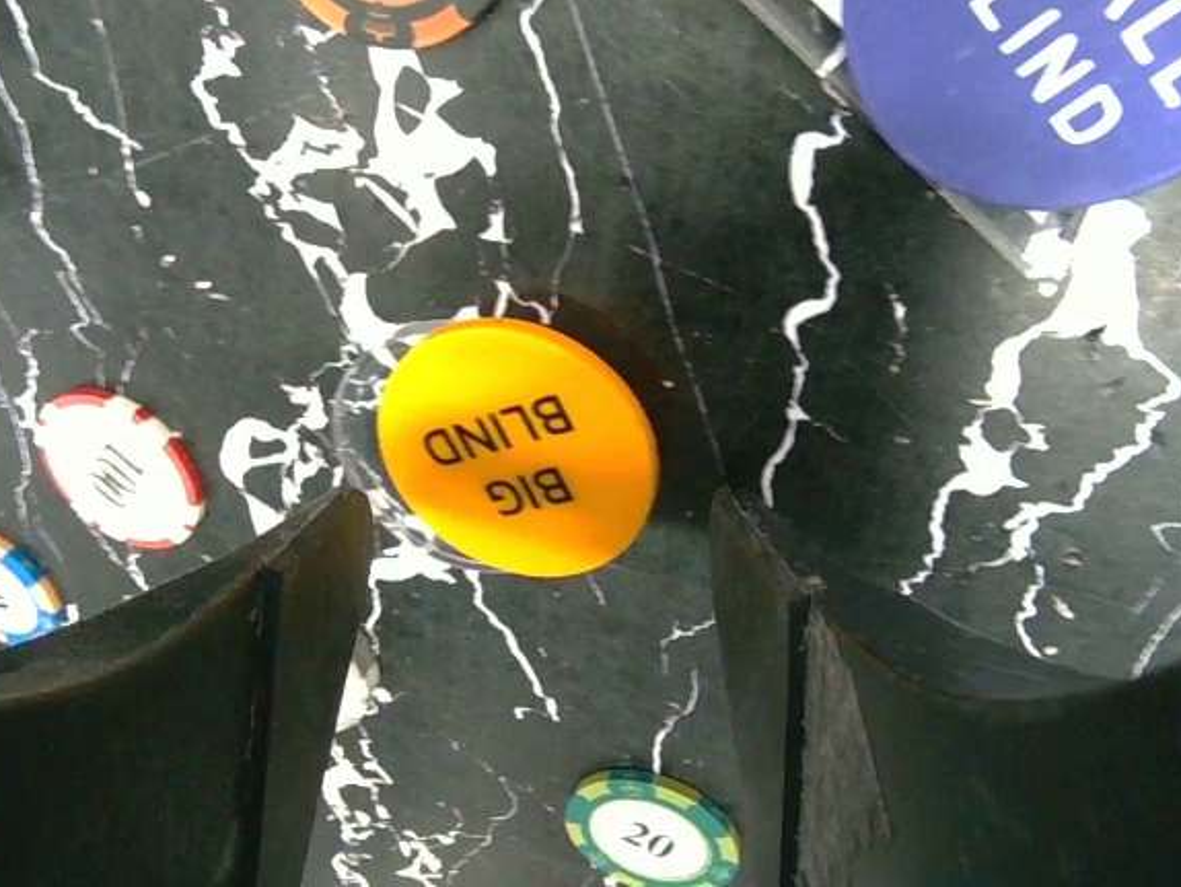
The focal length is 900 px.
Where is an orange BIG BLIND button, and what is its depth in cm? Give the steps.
Location: (517, 433)
Edges: (417, 345), (622, 550)
Apparent size = √((622 - 417)² + (550 - 345)²) = 290 px
True size ≈ 4.7 cm
Depth = focal length × true size / apparent size = 900 × 4.7 / 290 = 14.6 cm
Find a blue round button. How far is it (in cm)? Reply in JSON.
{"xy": [1085, 31], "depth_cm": 9.4}
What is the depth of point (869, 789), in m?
0.069
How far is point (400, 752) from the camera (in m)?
0.217
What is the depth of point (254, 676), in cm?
9.7
